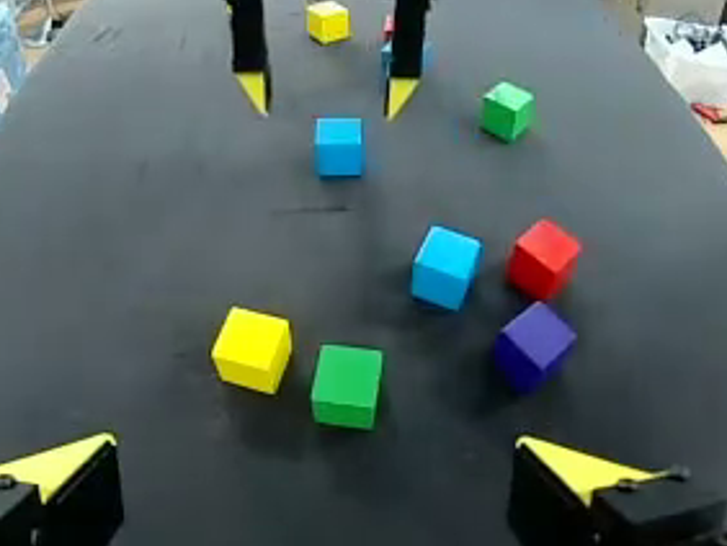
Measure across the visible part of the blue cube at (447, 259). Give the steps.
Real span ≈ 4.2 cm
Edges: (431, 303), (457, 233)
Span in pixels = √((457 - 431)² + (303 - 233)²) = 75 px
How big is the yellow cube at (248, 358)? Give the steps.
Real span ≈ 3.7 cm
Edges: (242, 384), (261, 314)
Span in pixels = √((261 - 242)² + (384 - 314)²) = 73 px
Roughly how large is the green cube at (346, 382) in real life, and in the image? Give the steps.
Real span ≈ 3.9 cm
Edges: (341, 427), (351, 347)
Span in pixels = √((351 - 341)² + (427 - 347)²) = 81 px
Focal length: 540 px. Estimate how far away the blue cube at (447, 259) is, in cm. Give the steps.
Depth = focal length · real span / span in pixels = 540 · 4.2 / 75 = 30.2 cm
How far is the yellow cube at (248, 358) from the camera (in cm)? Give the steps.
Depth = focal length · real span / span in pixels = 540 · 3.7 / 73 = 27.4 cm
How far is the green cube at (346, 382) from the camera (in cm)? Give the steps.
Depth = focal length · real span / span in pixels = 540 · 3.9 / 81 = 26.0 cm
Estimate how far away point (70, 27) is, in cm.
60.5
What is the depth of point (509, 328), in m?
0.258
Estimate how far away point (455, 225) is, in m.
0.345
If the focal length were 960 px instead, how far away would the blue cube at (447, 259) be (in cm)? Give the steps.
Depth = focal length · real span / span in pixels = 960 · 4.2 / 75 = 53.8 cm
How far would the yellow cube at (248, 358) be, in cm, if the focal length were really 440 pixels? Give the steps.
Depth = focal length · real span / span in pixels = 440 · 3.7 / 73 = 22.3 cm
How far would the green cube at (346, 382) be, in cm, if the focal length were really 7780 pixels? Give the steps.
Depth = focal length · real span / span in pixels = 7780 · 3.9 / 81 = 374.6 cm
